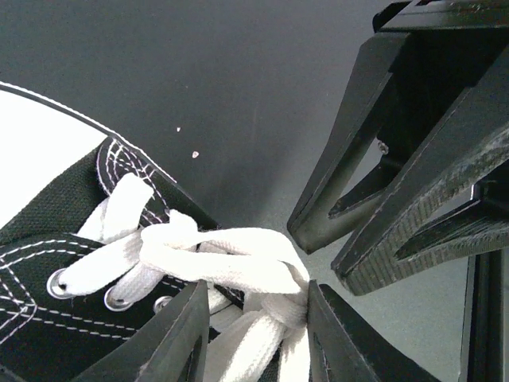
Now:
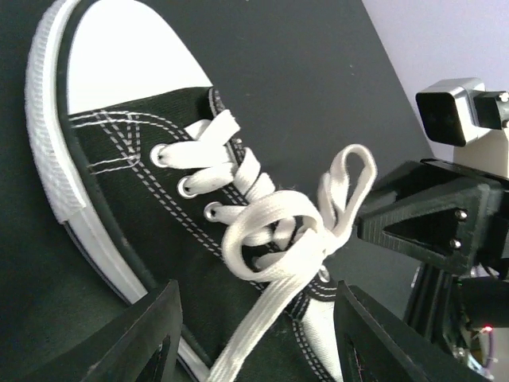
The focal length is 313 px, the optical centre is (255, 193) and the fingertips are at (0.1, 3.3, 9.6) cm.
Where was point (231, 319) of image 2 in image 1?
out of view
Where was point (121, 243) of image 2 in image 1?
out of view
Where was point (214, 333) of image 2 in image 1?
out of view
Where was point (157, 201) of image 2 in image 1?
[88, 336]
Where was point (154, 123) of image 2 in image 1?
[31, 255]
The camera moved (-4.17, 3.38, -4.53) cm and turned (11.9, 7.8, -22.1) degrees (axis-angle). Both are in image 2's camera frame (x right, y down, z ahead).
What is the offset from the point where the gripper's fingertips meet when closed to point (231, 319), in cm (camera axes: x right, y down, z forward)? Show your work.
Same point in image 1: out of view, so can't triangulate
Estimated depth ≈ 13.7 cm
Right of the camera = (x - centre x) · depth / focal length = (231 - 255) · 13.7 / 313 = -1.1 cm
Down from the camera = (y - centre y) · depth / focal length = (319 - 193) · 13.7 / 313 = 5.5 cm
Offset = (right, down, depth) - fingertips = (-1.1, 5.5, 13.7) - (0.1, 3.3, 9.6) = (-1.2, 2.2, 4.1) cm
Between the fingers? no
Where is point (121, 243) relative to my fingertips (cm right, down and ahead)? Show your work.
Same point in image 1: out of view, so can't triangulate
Estimated depth ≈ 11.4 cm
Right of the camera = (x - centre x) · depth / focal length = (121 - 255) · 11.4 / 313 = -4.9 cm
Down from the camera = (y - centre y) · depth / focal length = (243 - 193) · 11.4 / 313 = 1.8 cm
Offset = (right, down, depth) - fingertips = (-4.9, 1.8, 11.4) - (0.1, 3.3, 9.6) = (-5.0, -1.5, 1.8) cm
Between the fingers? no
